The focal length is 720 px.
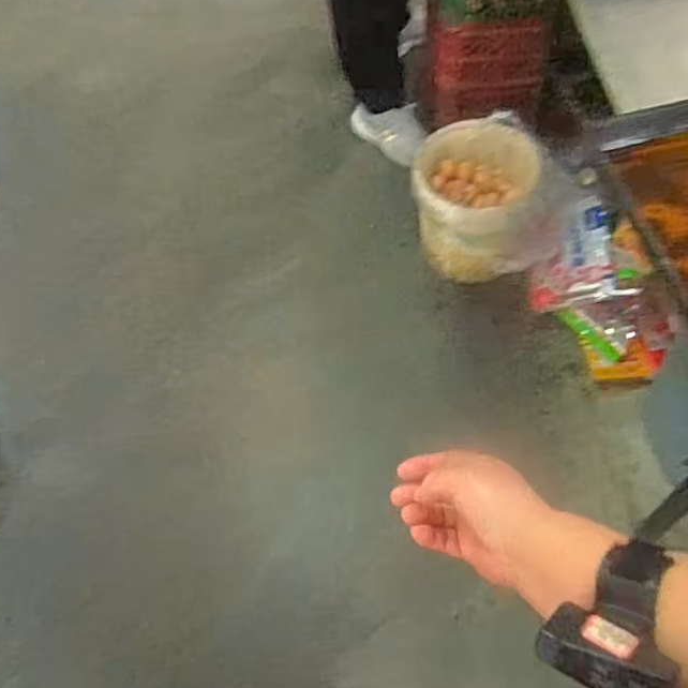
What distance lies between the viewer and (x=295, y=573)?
4.336 ft

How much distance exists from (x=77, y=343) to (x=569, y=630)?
142.8cm

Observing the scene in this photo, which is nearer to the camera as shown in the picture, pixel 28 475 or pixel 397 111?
pixel 28 475

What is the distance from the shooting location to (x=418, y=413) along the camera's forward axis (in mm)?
1477

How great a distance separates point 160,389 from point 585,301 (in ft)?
3.005

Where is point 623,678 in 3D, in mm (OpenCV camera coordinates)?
(145, 173, 359)

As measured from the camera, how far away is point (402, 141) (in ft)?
5.969

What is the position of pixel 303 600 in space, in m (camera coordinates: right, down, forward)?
(-0.063, 0.458, 1.304)

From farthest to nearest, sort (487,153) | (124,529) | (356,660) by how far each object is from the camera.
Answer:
(487,153), (124,529), (356,660)

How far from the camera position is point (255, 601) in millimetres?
1314

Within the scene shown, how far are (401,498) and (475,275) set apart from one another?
1.087m

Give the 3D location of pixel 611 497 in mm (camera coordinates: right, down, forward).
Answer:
(534, 304, 1374)

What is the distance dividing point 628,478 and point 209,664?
84.8 cm

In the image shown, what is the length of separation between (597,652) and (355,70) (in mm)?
1573

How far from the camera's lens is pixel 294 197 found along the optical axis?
1870mm

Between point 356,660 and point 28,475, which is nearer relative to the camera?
point 356,660

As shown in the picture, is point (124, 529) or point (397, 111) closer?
point (124, 529)

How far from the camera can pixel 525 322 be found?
5.093 feet

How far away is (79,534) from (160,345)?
418 mm

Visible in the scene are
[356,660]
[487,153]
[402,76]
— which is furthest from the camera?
[402,76]

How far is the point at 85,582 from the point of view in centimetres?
134.2

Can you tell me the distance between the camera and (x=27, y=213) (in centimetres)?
188.5

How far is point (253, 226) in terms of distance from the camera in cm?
183.7
